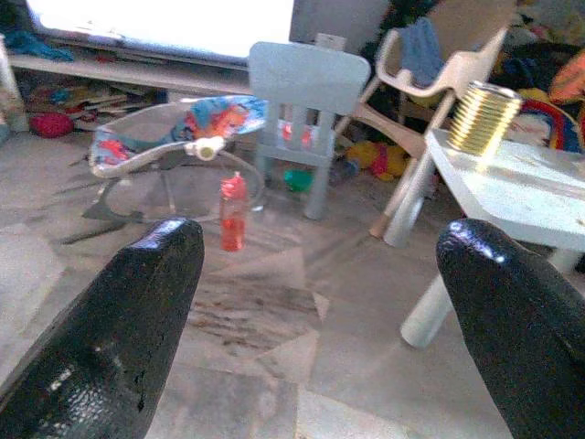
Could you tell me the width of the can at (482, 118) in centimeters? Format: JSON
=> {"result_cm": 14.7}
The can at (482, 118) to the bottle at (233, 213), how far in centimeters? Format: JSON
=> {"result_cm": 76.6}
